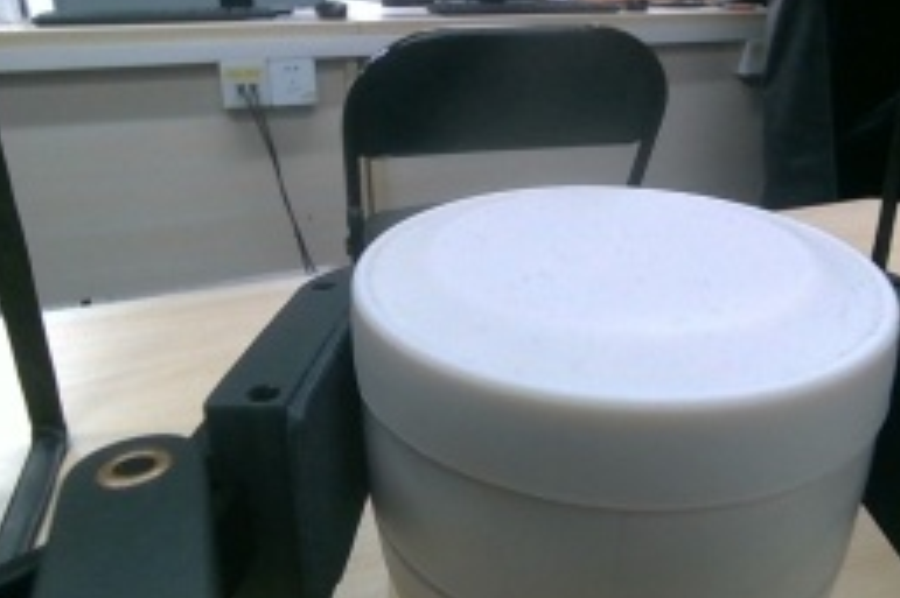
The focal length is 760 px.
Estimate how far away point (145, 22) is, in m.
1.434
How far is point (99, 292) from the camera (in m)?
1.450
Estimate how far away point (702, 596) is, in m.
0.065
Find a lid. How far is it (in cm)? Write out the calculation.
Position in the image: (625, 319)
Edges: (355, 347), (891, 347)
Size in the image = 891 - 355 = 536 px
Actual size: about 4.9 cm
Distance = focal length * actual size / size in the image = 760 * 4.9 / 536 = 6.9 cm
